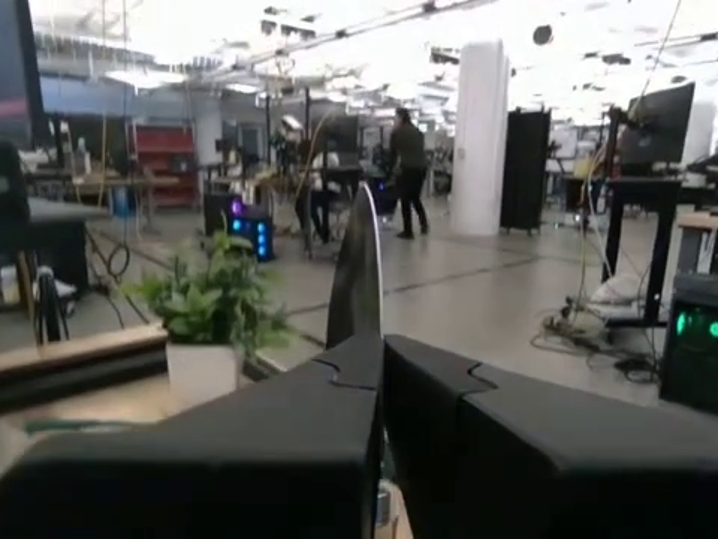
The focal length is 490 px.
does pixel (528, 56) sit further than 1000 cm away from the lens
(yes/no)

no

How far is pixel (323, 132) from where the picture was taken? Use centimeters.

Roughly 488.1 cm.

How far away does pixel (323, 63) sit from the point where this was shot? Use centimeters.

Approximately 524.9 cm.

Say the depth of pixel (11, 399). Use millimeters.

Around 455 mm.

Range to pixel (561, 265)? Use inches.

Somewhere near 193.3 in.

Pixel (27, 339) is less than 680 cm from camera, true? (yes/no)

yes

